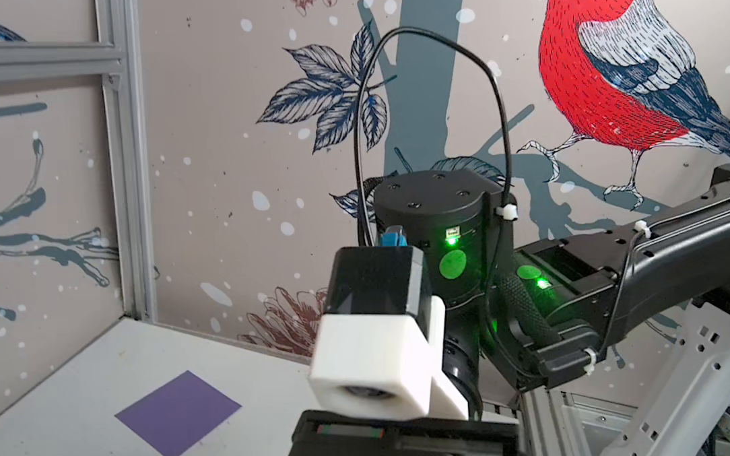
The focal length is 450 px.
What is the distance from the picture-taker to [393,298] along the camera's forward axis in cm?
13.6

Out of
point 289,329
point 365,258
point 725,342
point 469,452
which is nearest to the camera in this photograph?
point 365,258

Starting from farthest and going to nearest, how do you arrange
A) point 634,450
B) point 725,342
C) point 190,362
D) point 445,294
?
point 190,362, point 634,450, point 725,342, point 445,294

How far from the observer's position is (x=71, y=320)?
776 millimetres

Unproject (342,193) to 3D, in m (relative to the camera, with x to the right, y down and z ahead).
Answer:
(-0.034, -0.050, 0.748)

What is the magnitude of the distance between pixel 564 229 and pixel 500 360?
1.592 ft

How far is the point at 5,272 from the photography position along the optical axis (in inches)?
25.85

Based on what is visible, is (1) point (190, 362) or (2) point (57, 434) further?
(1) point (190, 362)

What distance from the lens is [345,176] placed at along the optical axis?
0.739 metres

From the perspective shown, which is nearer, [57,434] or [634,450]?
[634,450]

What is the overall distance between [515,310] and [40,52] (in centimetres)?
62.6

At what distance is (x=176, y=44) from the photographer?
2.382 feet

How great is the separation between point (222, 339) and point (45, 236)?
0.331 metres

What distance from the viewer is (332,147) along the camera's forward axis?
726 mm

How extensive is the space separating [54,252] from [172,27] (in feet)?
1.216

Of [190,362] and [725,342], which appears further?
[190,362]

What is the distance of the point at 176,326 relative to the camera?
0.913 metres

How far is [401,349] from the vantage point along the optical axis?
4.99 inches

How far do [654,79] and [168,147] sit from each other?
29.34 inches

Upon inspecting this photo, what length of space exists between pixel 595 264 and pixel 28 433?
0.694m

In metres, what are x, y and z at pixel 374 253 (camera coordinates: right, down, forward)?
(0.004, 0.008, 0.147)

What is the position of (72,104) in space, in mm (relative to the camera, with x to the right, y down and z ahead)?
(-432, -170, 717)

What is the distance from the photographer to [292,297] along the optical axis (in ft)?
2.736
